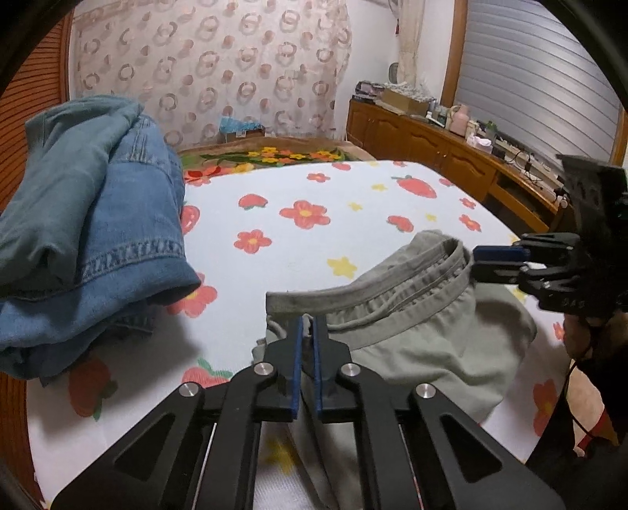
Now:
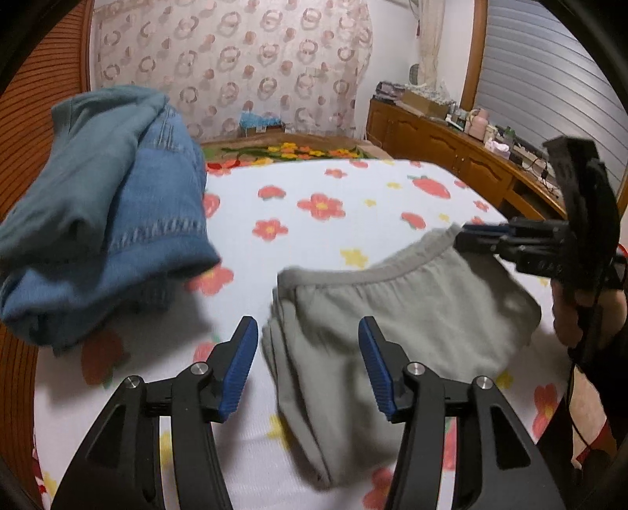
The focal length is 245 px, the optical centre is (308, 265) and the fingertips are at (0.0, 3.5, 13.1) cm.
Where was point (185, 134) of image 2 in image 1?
[160, 144]
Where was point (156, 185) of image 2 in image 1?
[129, 203]
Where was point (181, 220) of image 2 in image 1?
[156, 241]
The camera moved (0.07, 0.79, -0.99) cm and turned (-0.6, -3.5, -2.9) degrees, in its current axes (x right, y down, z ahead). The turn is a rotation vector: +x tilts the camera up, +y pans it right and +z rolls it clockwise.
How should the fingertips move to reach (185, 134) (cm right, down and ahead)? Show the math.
Match in image 1: (160, 144)
Lens distortion: too large to triangulate
Estimated depth: about 17.0 cm
Right of the camera: about -10.7 cm
Down from the camera: about -11.3 cm
From the fingertips = (right, down, depth) - fingertips = (-10.7, -11.3, 17.0) - (0.0, 3.5, 13.1) = (-10.7, -14.8, 3.9) cm
If I closed now, would that point be between the fingertips? no
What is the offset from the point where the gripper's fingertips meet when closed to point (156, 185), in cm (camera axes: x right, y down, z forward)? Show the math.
Match in image 1: (129, 203)
Lens distortion: large, but it has little effect on this depth
With the camera's turn undone = (129, 203) rotated by (0.6, 3.5, 2.9) degrees = (154, 195)
Shift in y = 195 - 185 = 10 px
Pixels from centre = 195 - 265 = -70 px
Depth = (focal length * move down - pixels from centre * move ahead) / shift = (245 * 0.79 - (-70) * (-0.99)) / 10 = (193.55 - 69.3) / 10 = 124.25 / 10 = 12.4 cm
Right of the camera: about -9.3 cm
Down from the camera: about -4.9 cm
From the fingertips = (right, down, depth) - fingertips = (-9.3, -4.9, 12.4) - (0.0, 3.5, 13.1) = (-9.3, -8.4, -0.7) cm
If I closed now, would that point be between the fingertips? no
